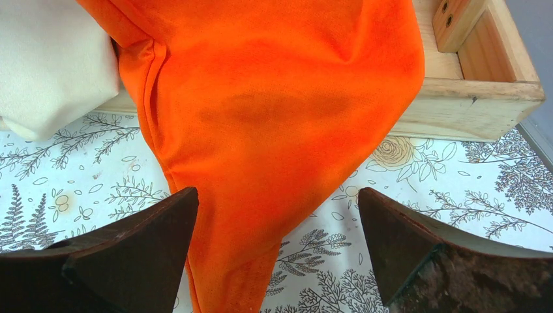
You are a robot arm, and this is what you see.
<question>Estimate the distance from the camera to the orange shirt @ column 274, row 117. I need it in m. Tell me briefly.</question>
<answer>Somewhere near 0.195 m.</answer>
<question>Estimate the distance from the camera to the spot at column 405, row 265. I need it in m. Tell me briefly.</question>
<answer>Somewhere near 0.095 m.</answer>
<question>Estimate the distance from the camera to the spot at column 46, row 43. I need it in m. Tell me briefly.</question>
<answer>Somewhere near 0.171 m.</answer>
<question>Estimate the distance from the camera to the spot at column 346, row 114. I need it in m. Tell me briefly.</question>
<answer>Somewhere near 0.186 m.</answer>
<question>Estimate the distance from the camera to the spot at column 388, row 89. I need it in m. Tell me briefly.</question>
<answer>Somewhere near 0.183 m.</answer>
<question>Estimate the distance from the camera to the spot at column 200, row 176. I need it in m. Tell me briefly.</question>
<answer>Somewhere near 0.203 m.</answer>
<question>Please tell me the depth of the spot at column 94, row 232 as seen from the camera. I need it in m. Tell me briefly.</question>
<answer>Roughly 0.089 m.</answer>
